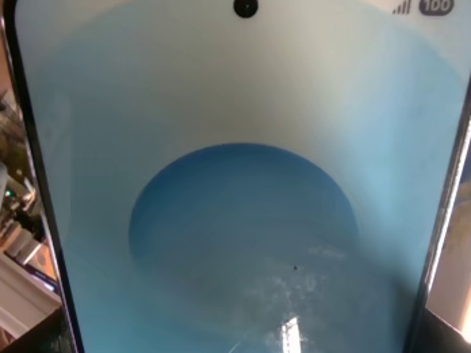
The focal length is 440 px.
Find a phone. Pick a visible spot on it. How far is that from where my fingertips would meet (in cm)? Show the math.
Where the fingertips would meet: at (240, 329), depth ≈ 9.5 cm
Phone: at (248, 93), depth ≈ 6.7 cm
Forward = object depth - fingertip depth = 6.7 - 9.5 = -2.8 cm
Right of the fingertips ≈ 0.2 cm
Down from the fingertips ≈ -4.6 cm
Straight-line distance = √(forward² + right² + down²) = √((-2.8)² + 0.2² + (-4.6)²) = 5.4 cm
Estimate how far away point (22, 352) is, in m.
0.071
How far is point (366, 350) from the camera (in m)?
0.086
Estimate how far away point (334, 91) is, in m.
0.067
